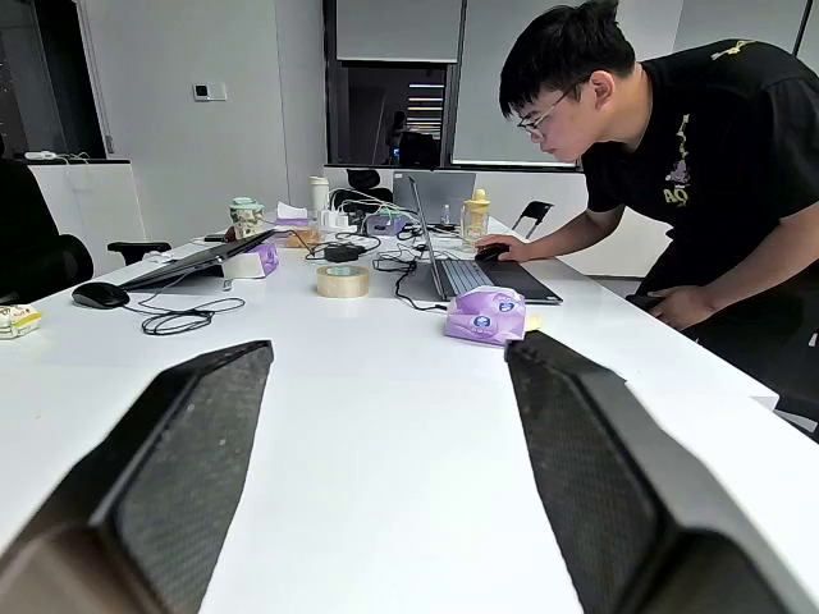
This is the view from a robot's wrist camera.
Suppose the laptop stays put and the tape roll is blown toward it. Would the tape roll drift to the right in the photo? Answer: yes
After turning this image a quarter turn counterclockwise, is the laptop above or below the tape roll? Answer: above
